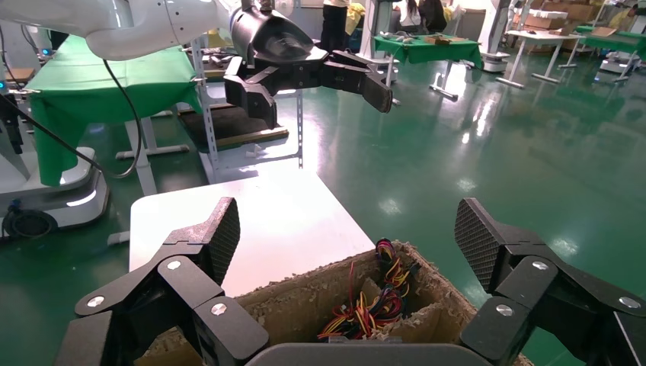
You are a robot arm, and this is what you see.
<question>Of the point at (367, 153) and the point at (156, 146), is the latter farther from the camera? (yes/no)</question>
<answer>no</answer>
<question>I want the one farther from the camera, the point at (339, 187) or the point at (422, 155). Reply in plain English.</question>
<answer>The point at (422, 155) sits farther back.</answer>
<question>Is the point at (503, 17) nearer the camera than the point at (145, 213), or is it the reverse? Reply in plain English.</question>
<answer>I'd say the point at (145, 213).</answer>
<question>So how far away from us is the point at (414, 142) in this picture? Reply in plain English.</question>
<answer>The point at (414, 142) sits about 3.01m away.</answer>
